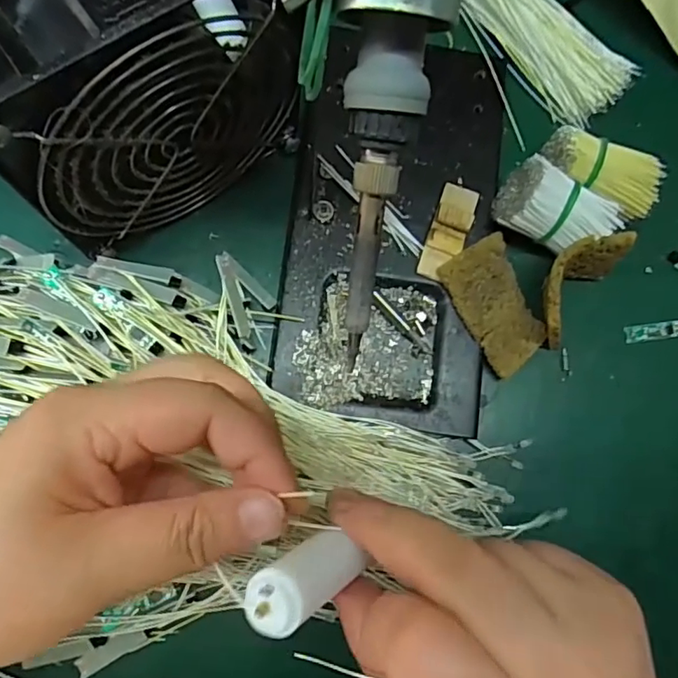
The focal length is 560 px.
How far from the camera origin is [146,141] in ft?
0.68

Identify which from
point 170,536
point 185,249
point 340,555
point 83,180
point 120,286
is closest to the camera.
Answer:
point 170,536

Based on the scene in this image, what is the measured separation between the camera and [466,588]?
15.1 cm

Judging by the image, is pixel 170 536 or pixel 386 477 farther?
pixel 386 477

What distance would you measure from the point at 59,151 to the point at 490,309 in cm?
19.4

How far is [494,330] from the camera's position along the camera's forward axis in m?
0.27

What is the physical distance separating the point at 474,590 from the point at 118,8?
0.19 m

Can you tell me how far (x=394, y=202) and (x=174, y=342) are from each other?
127 mm

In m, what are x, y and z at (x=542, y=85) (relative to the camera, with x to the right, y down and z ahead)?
(0.111, -0.138, 0.303)

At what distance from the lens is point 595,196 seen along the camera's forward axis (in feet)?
0.87

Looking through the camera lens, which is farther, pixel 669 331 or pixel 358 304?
pixel 669 331

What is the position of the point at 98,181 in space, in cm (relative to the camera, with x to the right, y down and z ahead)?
(-8.9, -5.8, 20.7)

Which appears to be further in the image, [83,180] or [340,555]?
[83,180]

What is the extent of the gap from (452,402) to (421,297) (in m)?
0.05

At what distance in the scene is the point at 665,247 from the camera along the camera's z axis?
305 millimetres

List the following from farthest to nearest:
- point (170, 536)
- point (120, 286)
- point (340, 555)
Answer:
point (120, 286), point (340, 555), point (170, 536)

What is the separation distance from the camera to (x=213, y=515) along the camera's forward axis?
0.508ft

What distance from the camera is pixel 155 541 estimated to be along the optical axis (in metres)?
0.15

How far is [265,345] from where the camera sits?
271 mm

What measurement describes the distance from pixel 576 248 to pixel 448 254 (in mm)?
58

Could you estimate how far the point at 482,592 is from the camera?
0.15 m

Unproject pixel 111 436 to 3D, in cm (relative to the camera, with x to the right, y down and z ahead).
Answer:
(-6.1, 2.6, 14.9)

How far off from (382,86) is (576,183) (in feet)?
0.50
